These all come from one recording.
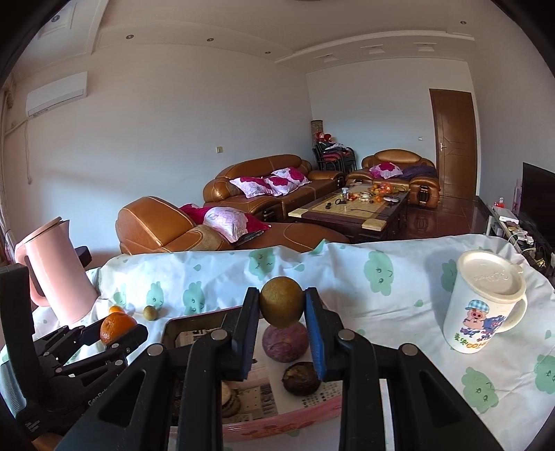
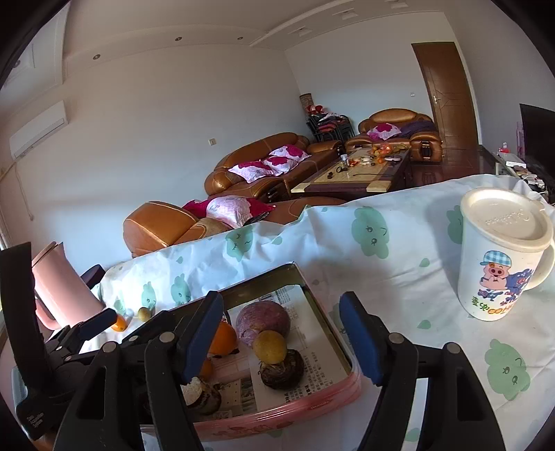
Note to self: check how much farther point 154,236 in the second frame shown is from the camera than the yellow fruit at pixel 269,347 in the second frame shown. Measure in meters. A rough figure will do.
1.0 metres.
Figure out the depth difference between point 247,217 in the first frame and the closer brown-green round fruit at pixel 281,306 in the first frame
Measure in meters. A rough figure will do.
1.4 metres.
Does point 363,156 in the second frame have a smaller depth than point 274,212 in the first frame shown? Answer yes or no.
Yes.
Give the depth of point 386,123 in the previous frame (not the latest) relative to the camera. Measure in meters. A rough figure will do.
3.3 metres.
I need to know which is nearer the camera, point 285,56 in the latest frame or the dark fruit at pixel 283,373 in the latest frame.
The dark fruit at pixel 283,373 in the latest frame.
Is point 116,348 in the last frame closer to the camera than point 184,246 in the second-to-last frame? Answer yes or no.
Yes.
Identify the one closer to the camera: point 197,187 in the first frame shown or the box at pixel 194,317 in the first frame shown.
The box at pixel 194,317 in the first frame shown.
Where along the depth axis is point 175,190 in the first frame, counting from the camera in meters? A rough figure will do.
2.3 metres.
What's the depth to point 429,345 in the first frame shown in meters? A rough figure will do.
0.2 metres.
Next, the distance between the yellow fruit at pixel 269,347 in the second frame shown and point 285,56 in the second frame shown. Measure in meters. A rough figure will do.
5.2 metres.
